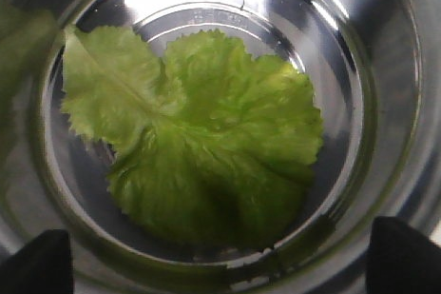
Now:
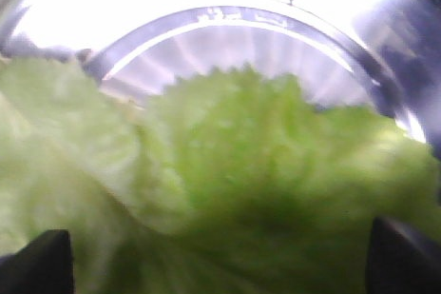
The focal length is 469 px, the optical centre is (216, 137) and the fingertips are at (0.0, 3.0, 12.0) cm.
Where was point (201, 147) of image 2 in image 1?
[193, 68]
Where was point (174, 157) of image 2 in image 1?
[179, 71]
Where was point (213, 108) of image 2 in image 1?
[199, 49]
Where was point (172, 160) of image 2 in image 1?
[178, 72]
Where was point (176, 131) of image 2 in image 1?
[181, 57]
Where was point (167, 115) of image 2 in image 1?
[177, 50]
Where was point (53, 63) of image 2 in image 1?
[118, 28]
